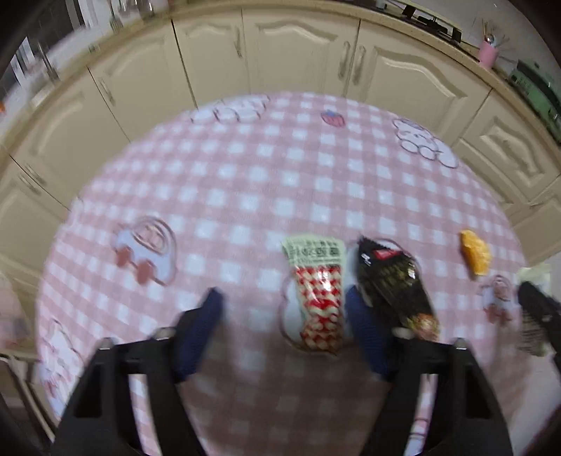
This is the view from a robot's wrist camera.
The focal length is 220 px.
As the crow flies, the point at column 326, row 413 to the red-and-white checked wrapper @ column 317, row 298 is 7 centimetres.
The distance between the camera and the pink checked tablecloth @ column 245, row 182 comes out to 15 centimetres.
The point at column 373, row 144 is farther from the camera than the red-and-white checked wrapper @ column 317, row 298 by 6 centimetres.
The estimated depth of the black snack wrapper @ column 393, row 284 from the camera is 10 centimetres.
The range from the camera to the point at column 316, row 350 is 10 centimetres.
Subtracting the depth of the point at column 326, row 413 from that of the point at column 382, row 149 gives 7 centimetres.
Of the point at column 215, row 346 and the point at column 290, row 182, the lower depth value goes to the point at column 215, row 346.
